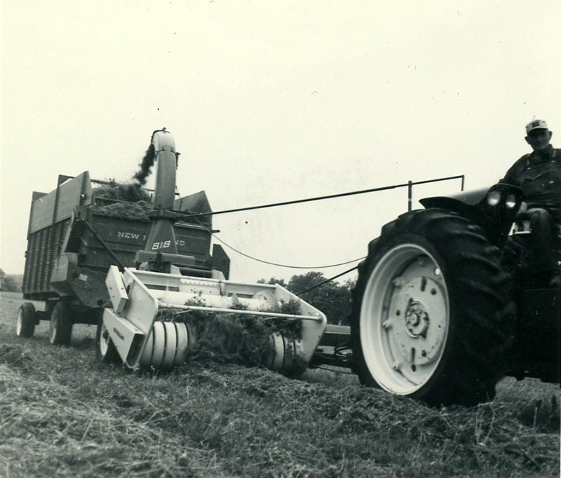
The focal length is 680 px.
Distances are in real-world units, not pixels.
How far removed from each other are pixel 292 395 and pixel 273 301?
8.03 ft

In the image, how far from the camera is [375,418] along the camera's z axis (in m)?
3.89

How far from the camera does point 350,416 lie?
13.0 ft

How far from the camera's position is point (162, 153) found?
342 inches

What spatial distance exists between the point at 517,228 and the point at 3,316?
14.9 m

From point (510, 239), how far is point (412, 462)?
1754 millimetres

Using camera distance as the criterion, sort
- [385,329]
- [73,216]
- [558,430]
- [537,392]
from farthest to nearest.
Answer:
1. [73,216]
2. [537,392]
3. [385,329]
4. [558,430]

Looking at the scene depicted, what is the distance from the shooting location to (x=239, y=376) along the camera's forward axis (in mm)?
5496

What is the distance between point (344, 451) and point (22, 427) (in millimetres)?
1568

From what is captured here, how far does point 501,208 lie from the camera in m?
4.02

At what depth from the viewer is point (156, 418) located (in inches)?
149

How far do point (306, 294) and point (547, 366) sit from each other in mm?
8319

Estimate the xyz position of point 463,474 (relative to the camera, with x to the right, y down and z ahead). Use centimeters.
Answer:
(83, 107, 309)

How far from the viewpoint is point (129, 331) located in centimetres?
606

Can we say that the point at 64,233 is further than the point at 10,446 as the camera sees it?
Yes

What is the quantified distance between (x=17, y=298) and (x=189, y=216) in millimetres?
20885

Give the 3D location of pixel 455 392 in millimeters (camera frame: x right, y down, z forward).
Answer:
(981, 863, 3799)

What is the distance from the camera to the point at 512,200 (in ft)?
13.2

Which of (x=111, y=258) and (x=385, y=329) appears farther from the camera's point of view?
(x=111, y=258)

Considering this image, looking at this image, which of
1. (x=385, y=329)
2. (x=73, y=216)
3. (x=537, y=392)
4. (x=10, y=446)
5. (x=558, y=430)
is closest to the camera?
(x=10, y=446)

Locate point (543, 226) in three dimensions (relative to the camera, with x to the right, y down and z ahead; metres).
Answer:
(1.57, -0.07, 4.05)

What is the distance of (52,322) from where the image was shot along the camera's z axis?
398 inches
